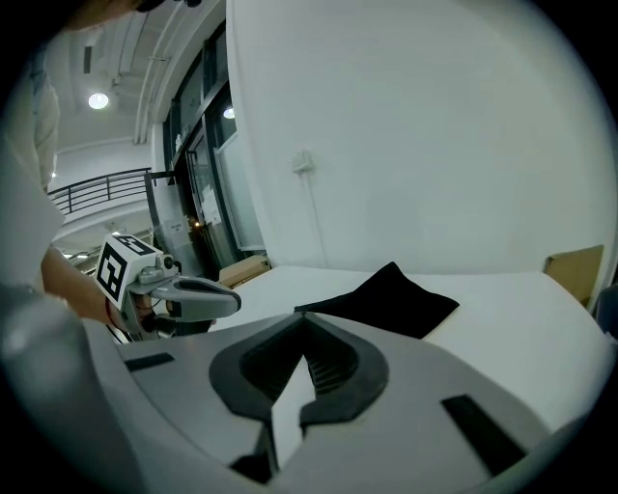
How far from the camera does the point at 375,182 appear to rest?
487 millimetres

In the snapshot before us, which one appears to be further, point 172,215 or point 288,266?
point 172,215

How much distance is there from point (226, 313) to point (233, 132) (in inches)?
76.43

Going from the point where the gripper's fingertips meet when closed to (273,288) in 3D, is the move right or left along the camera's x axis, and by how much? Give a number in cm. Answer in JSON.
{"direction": "left", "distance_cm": 12.5}

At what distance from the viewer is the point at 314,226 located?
687mm

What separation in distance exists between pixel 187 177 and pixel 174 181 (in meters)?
0.573

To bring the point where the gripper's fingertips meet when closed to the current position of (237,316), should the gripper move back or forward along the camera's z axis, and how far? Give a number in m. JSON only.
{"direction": "forward", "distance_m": 0.335}

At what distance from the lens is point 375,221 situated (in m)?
0.529

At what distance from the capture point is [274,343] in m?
0.073

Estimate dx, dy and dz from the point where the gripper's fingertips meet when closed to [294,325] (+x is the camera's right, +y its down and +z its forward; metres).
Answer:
(0.000, 0.005, -0.012)

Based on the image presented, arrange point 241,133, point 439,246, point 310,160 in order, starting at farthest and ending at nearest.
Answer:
point 241,133 → point 310,160 → point 439,246

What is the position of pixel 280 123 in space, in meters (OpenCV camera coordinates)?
(-0.120, -0.598, 0.601)

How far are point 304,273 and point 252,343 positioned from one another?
62.4 centimetres

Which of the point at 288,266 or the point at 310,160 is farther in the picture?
the point at 288,266

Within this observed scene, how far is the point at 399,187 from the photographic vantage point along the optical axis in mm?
446

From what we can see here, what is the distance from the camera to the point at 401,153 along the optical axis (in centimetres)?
40.6

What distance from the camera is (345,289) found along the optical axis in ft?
1.532

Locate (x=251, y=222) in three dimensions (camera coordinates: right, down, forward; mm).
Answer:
(-587, -228, 1552)

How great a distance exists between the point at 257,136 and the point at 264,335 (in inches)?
36.89

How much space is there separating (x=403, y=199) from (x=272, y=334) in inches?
22.24

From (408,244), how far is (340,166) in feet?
1.321

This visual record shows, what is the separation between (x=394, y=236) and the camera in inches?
19.80

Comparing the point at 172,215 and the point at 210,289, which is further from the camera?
the point at 172,215

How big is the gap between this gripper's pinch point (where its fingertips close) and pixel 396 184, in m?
0.543

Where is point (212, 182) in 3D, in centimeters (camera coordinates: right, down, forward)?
(-115.1, -75.6, 158.2)

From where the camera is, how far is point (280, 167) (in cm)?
68.4

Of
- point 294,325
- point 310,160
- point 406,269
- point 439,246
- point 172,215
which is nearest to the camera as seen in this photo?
point 294,325
